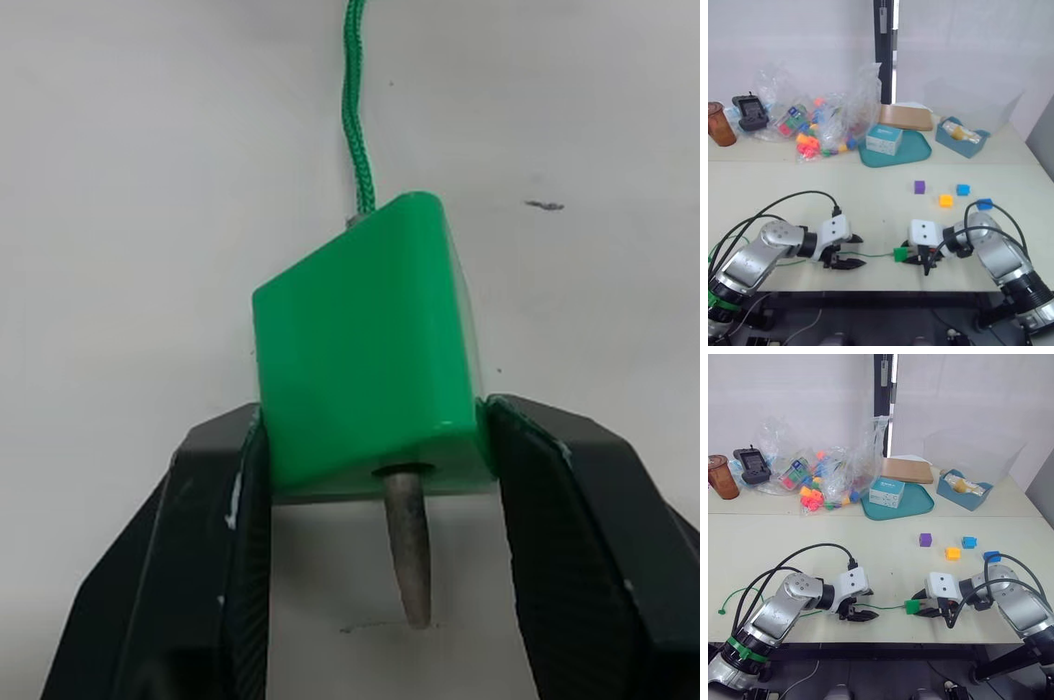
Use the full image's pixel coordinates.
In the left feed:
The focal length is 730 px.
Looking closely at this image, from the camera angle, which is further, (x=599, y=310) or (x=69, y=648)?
(x=599, y=310)

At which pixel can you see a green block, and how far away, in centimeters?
(372, 364), 8.5 centimeters

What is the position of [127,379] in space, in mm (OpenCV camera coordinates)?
(-32, 4, 101)

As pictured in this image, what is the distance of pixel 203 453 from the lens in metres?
0.08

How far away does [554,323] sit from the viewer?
0.11 metres

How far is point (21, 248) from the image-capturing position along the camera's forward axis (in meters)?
0.11

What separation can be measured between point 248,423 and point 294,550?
20mm

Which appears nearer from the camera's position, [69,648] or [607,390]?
[69,648]

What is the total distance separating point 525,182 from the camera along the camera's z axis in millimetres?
120

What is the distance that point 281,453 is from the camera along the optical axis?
0.297ft

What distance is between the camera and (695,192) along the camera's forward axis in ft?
0.41

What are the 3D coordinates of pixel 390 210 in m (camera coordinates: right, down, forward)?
(0.005, -0.017, 0.089)

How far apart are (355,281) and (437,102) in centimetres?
4.9

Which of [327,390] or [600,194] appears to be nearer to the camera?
[327,390]

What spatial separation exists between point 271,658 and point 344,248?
5.3 cm

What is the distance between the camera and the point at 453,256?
90 millimetres

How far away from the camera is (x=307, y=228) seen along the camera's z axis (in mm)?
113
